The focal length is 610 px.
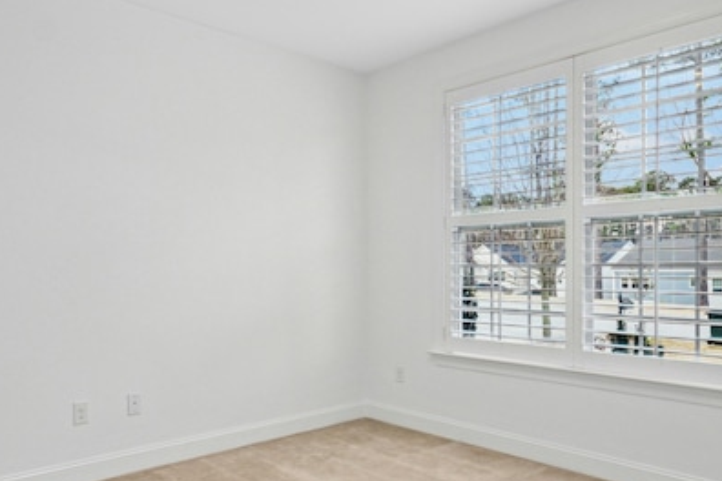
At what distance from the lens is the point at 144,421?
3374 mm

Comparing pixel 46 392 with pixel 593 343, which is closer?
pixel 46 392

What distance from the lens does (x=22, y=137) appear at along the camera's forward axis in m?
2.94

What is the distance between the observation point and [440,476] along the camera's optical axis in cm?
339

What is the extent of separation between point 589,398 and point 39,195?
10.5ft

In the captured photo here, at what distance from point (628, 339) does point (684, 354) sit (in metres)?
0.28

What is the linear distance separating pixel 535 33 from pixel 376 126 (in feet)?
4.47

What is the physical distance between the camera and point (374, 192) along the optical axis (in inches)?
188

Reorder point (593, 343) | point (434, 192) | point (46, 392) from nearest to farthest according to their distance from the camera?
1. point (46, 392)
2. point (593, 343)
3. point (434, 192)

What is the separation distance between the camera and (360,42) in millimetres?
4232

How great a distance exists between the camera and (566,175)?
3713 mm

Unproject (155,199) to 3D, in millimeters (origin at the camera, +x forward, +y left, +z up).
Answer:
(3494, 1219, 243)

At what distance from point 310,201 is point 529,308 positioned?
5.49 feet

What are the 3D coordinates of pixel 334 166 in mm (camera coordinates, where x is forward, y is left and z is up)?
(4626, 213, 555)

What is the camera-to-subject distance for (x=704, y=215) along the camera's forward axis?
10.5 ft

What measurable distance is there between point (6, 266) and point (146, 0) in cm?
169

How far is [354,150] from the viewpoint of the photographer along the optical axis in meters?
4.79

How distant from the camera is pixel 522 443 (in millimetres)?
3789

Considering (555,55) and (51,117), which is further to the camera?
(555,55)

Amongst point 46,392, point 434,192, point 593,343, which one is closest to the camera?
point 46,392

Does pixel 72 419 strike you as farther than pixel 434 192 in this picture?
No

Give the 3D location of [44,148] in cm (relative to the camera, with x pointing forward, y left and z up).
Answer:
(302, 165, 48)

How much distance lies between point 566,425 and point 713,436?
0.75 metres
